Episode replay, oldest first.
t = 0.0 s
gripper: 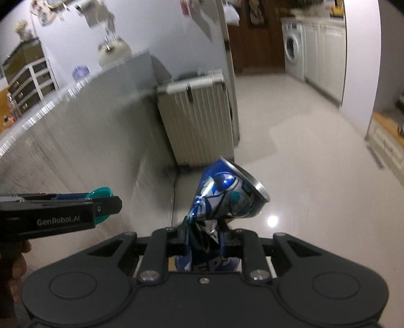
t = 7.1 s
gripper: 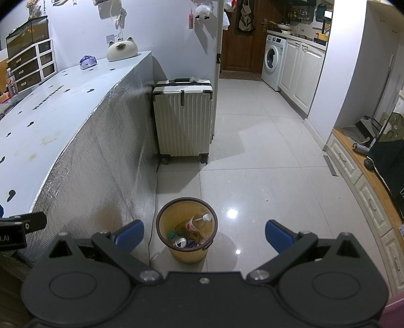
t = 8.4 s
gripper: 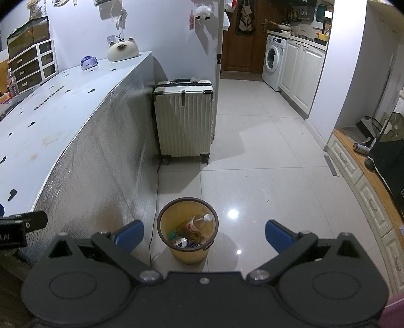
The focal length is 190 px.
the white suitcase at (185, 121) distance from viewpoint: 1094 millimeters
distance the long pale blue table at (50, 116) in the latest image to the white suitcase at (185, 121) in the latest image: 801 millimeters
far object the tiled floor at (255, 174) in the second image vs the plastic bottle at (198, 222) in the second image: the tiled floor
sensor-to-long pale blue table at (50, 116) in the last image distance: 376 millimeters
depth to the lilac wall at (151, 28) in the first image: 742 millimeters
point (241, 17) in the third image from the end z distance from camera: 2057 millimeters
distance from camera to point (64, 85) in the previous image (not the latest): 576 millimeters
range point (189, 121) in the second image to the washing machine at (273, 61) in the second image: 2104 millimeters
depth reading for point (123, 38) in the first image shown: 765 millimeters
